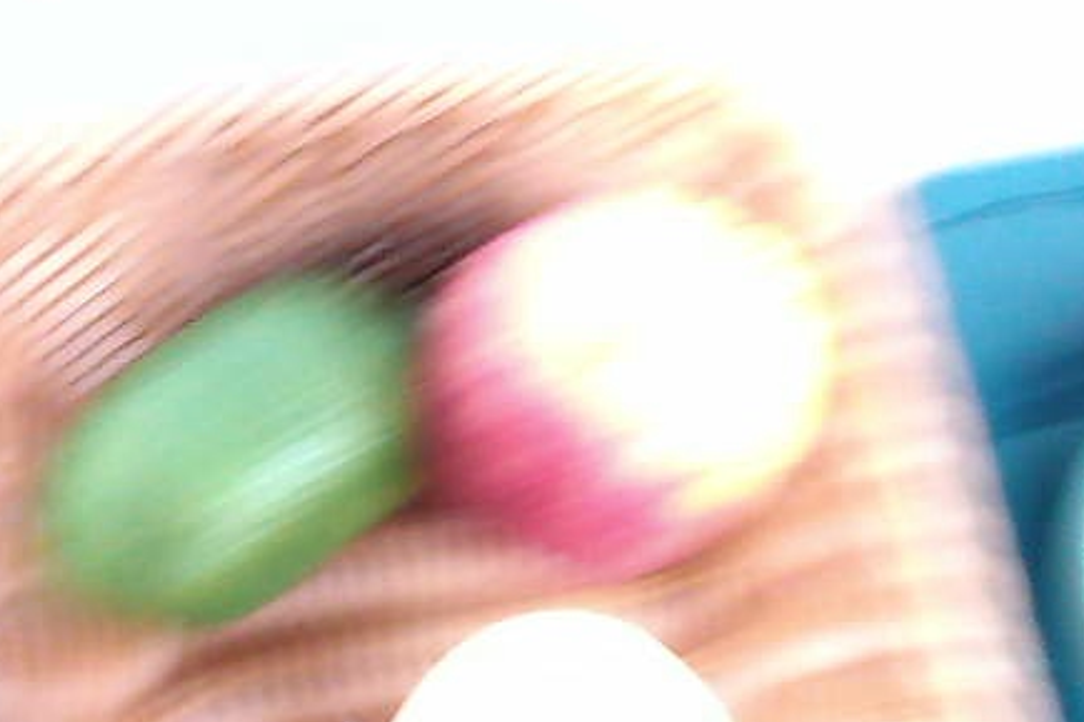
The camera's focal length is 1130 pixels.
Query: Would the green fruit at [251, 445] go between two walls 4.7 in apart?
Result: Yes.
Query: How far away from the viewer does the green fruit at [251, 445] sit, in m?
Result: About 0.215 m.
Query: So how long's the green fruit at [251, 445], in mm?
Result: About 87 mm.
